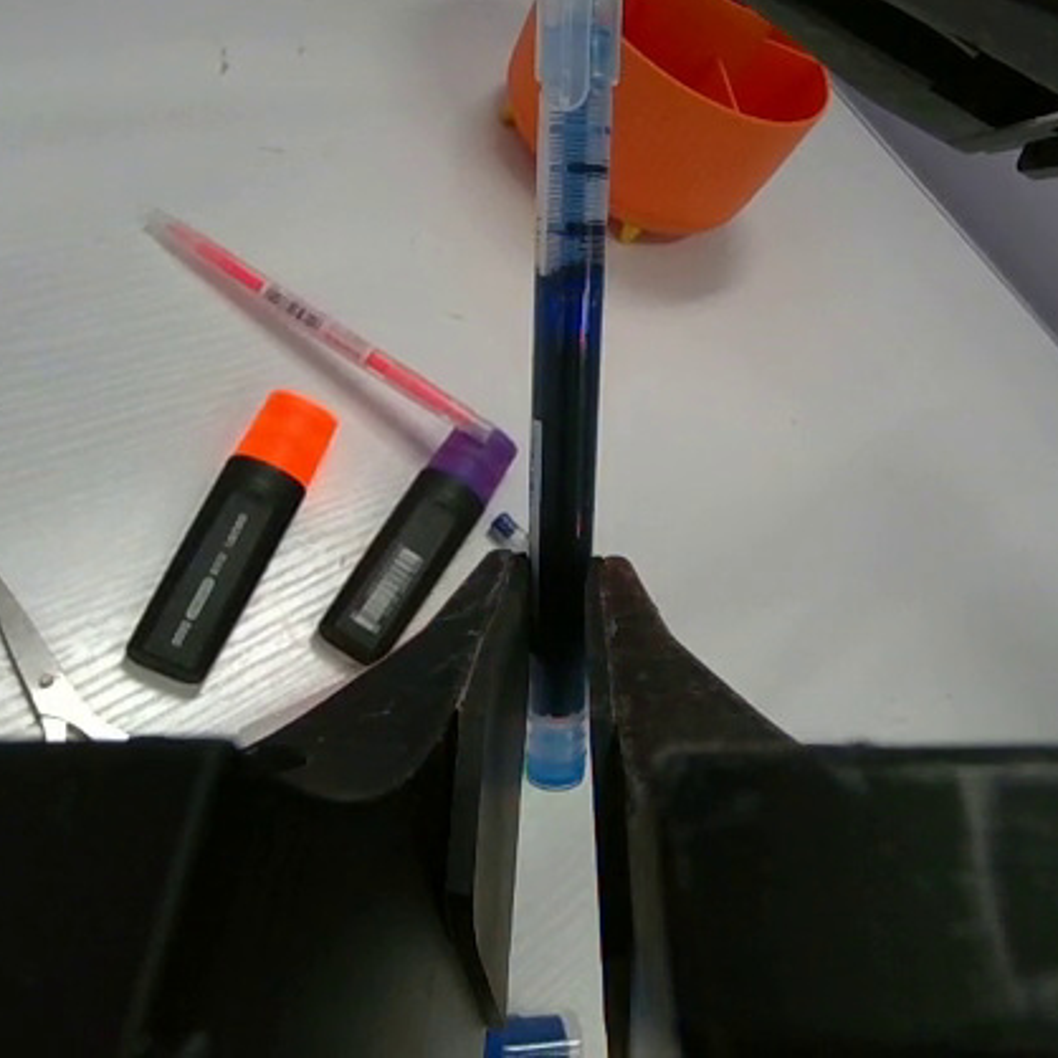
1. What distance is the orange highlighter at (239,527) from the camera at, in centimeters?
30.8 cm
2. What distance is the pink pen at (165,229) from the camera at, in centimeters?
37.2 cm
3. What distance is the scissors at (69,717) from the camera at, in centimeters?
26.8 cm
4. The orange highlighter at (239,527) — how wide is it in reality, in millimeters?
25 mm
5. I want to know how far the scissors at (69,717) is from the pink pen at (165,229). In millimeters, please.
190 mm
